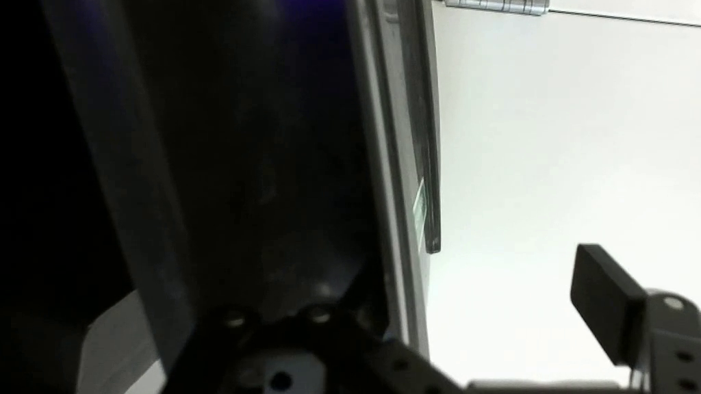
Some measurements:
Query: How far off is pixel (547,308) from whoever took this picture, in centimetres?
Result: Looking through the camera, pixel (547,308) is about 64.5 centimetres away.
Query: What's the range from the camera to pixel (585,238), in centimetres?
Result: From the lens, pixel (585,238) is about 61.3 centimetres away.
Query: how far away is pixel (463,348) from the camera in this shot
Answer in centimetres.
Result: Pixel (463,348) lies at roughly 68.7 centimetres from the camera.
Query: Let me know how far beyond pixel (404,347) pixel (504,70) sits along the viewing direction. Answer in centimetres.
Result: The distance from the camera to pixel (504,70) exceeds that to pixel (404,347) by 49.9 centimetres.
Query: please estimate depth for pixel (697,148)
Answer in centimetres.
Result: Along the camera's viewing axis, pixel (697,148) is 56.0 centimetres out.
